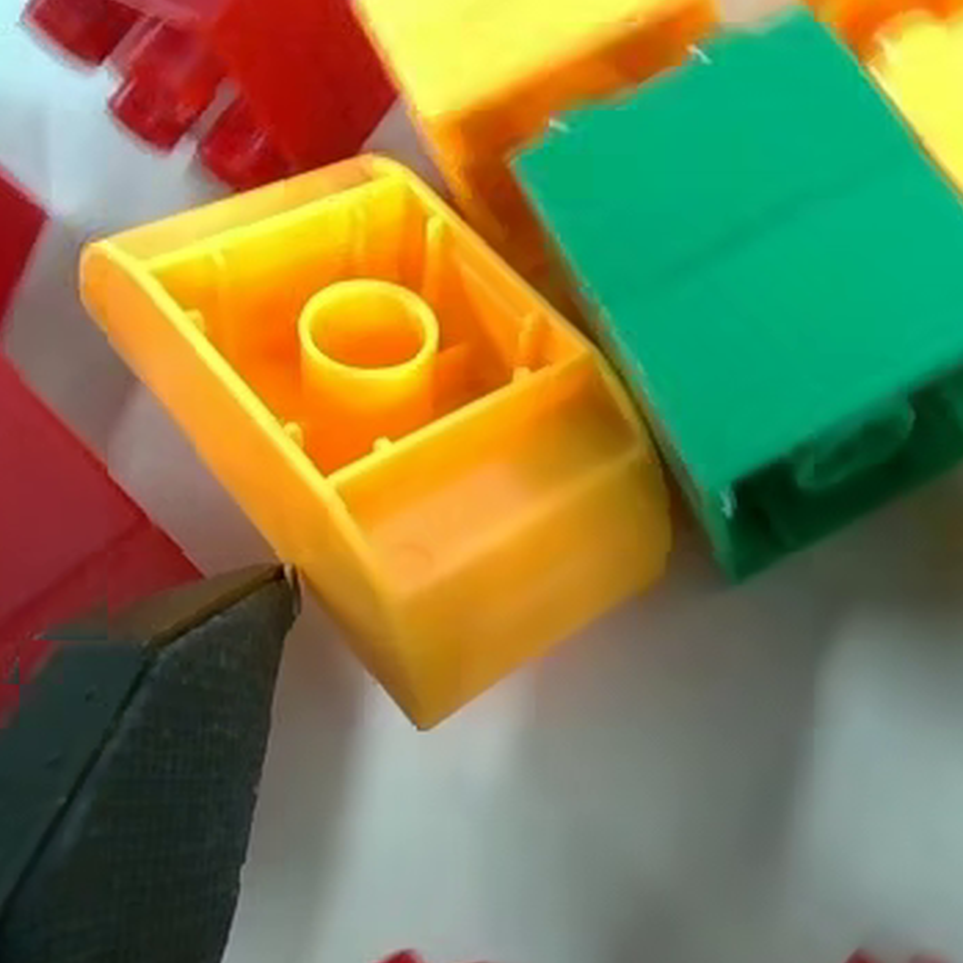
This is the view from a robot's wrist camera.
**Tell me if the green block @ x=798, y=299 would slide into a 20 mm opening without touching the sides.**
no

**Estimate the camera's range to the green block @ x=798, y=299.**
about 0.089 m

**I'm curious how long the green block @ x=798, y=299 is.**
about 0.044 m

